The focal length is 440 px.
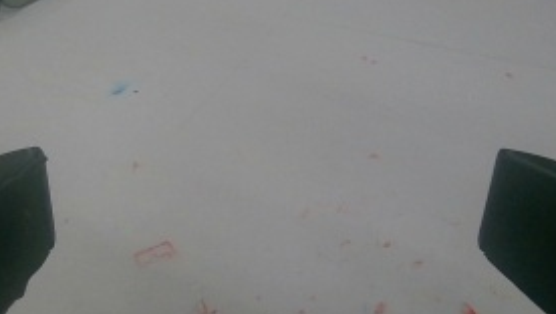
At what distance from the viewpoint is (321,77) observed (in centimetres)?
23.5

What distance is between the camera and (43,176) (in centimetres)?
7.7

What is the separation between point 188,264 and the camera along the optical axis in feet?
0.48

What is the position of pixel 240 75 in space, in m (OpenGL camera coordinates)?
(-0.020, 0.044, -0.233)

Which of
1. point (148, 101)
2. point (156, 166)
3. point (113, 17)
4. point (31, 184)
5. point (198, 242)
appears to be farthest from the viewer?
point (113, 17)

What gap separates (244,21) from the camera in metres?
0.28

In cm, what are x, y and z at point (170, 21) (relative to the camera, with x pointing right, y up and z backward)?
(-7.0, 8.8, -27.7)

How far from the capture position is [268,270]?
5.78 inches

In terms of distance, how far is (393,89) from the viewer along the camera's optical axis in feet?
0.76

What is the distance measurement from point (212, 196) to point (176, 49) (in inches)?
4.63

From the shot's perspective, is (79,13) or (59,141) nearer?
(59,141)

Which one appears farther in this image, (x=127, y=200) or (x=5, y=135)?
(x=5, y=135)

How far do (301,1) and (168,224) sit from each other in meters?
0.21

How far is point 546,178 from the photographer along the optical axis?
8.1 cm

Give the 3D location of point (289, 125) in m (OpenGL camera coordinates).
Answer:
(0.004, 0.014, -0.204)

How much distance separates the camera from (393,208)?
17.1 cm

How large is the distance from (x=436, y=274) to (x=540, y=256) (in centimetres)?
7.2

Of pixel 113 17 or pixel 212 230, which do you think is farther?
pixel 113 17

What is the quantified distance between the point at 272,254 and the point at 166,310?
4.0 cm

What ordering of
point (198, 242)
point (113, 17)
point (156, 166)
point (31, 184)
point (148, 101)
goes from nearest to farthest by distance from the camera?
point (31, 184)
point (198, 242)
point (156, 166)
point (148, 101)
point (113, 17)

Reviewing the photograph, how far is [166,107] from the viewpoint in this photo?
0.685ft

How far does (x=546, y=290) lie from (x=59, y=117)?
0.20 m

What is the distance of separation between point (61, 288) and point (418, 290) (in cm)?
11.5
